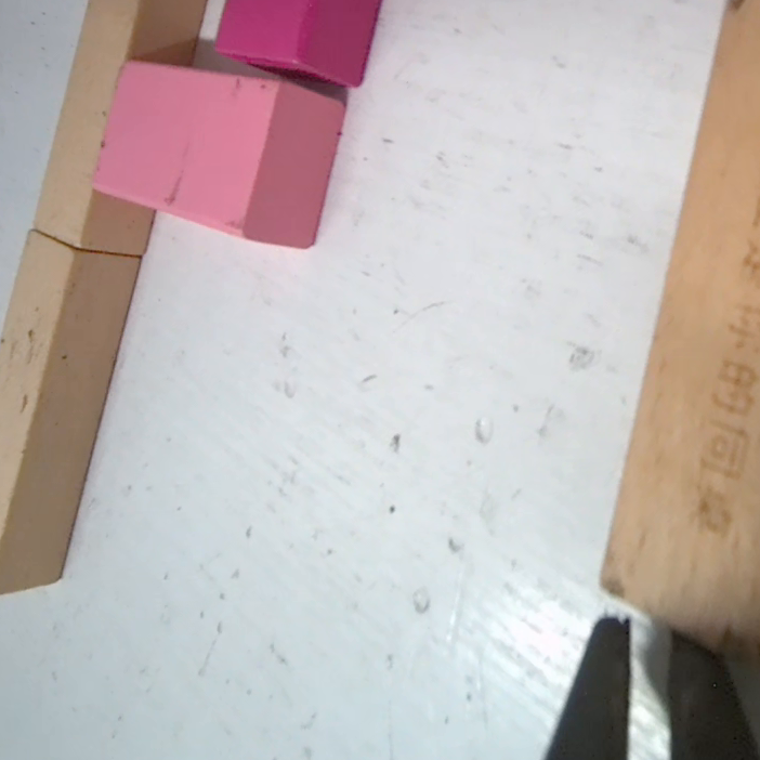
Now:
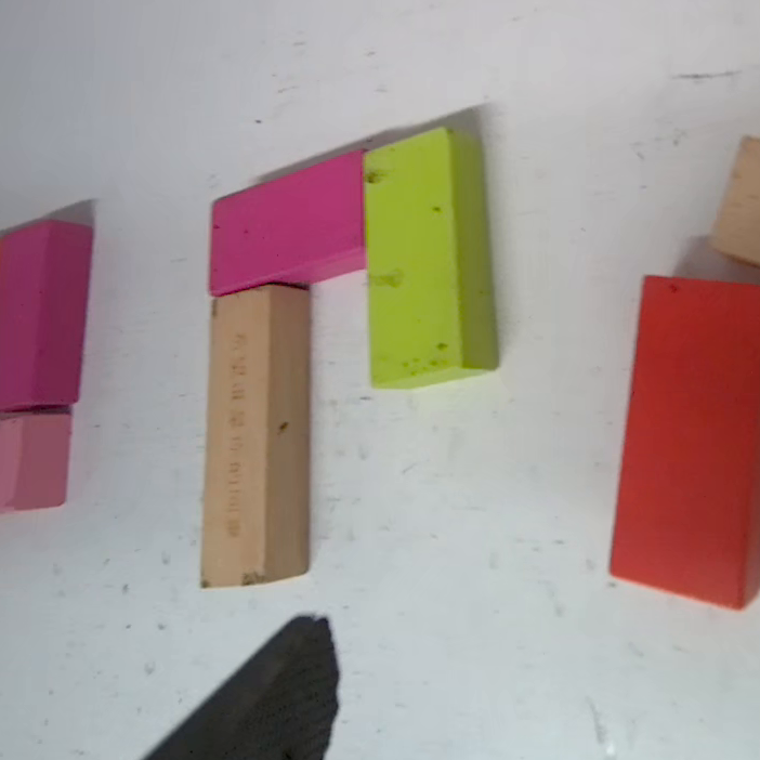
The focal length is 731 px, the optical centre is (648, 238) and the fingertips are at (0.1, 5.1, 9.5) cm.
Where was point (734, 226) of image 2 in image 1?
out of view
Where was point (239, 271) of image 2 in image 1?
out of view
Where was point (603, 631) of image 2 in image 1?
out of view
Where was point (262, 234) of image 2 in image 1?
out of view
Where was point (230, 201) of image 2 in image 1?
out of view
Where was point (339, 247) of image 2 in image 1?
out of view
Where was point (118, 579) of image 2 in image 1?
[386, 419]
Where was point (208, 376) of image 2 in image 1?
[688, 142]
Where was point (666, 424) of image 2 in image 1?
out of view
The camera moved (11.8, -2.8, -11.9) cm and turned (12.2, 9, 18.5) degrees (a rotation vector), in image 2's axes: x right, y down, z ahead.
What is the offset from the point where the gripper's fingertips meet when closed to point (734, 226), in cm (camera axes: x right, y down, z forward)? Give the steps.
Same point in image 1: out of view, so can't triangulate
Depth ≈ 15.8 cm
Right of the camera = (x - centre x) * depth / focal length = (734 - 648) * 15.8 / 731 = 1.9 cm
Down from the camera = (y - centre y) * depth / focal length = (226 - 238) * 15.8 / 731 = -0.3 cm
From the fingertips = (right, down, depth) - fingertips = (1.9, -0.3, 15.8) - (0.1, 5.1, 9.5) = (1.8, -5.4, 6.3) cm
Between the fingers? no
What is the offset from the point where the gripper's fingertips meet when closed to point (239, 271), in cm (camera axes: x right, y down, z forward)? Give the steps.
Same point in image 1: out of view, so can't triangulate
Depth ≈ 21.4 cm
Right of the camera = (x - centre x) * depth / focal length = (239 - 648) * 21.4 / 731 = -12.0 cm
Down from the camera = (y - centre y) * depth / focal length = (271 - 238) * 21.4 / 731 = 1.0 cm
From the fingertips = (right, down, depth) - fingertips = (-12.0, 1.0, 21.4) - (0.1, 5.1, 9.5) = (-12.1, -4.1, 11.9) cm
Between the fingers? no
